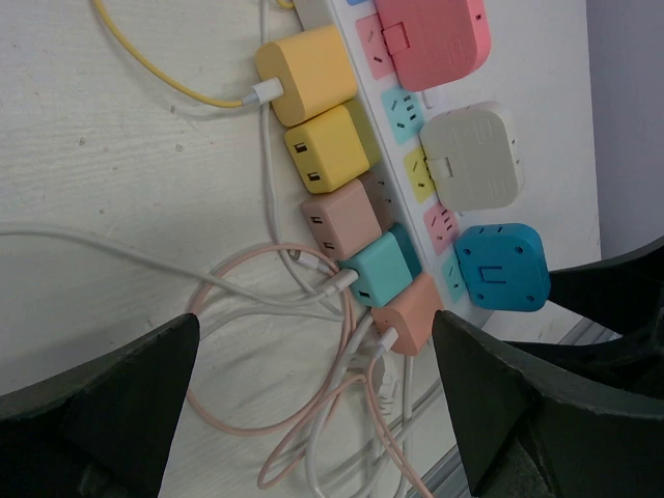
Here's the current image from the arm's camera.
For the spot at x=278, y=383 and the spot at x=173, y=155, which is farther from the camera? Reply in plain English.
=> That's the spot at x=278, y=383.
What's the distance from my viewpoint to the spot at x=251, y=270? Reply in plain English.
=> The spot at x=251, y=270 sits about 0.230 meters away.
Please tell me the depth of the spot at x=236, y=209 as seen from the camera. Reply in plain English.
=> Approximately 0.223 meters.
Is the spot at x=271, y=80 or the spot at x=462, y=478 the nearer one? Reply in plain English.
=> The nearer one is the spot at x=271, y=80.
